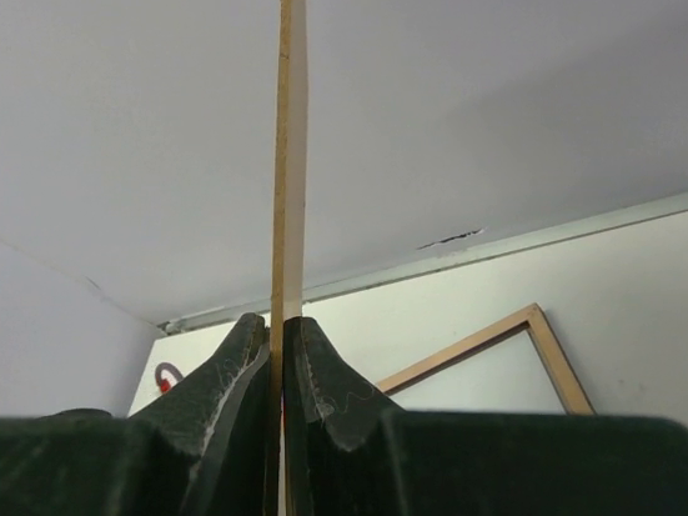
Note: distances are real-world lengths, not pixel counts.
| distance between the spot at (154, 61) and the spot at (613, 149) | 46.3 cm |
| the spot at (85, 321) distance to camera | 99.1 cm |
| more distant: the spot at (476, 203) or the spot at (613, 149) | the spot at (476, 203) |
